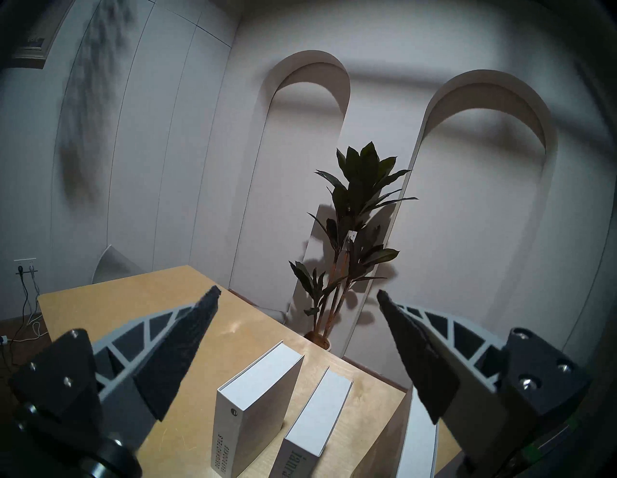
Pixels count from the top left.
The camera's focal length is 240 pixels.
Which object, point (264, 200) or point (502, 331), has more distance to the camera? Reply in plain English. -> Looks like point (264, 200).
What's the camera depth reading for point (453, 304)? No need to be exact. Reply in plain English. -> 145cm.
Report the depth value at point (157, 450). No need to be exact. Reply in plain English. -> Estimated at 32cm.
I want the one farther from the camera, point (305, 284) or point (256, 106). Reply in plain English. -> I think point (256, 106).
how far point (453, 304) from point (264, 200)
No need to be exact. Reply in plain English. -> I get 167cm.
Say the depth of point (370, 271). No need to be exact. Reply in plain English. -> 150cm from the camera.
